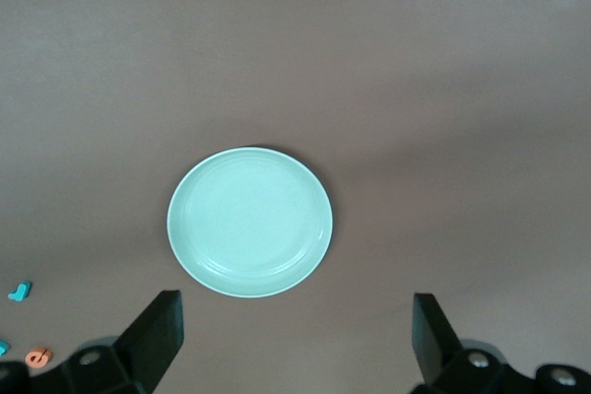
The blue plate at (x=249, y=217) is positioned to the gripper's left.
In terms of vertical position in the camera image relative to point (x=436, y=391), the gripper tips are further up.
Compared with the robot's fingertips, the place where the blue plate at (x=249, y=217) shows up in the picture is higher.
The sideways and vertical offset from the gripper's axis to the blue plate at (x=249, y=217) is 0.085 m left and 0.053 m down.
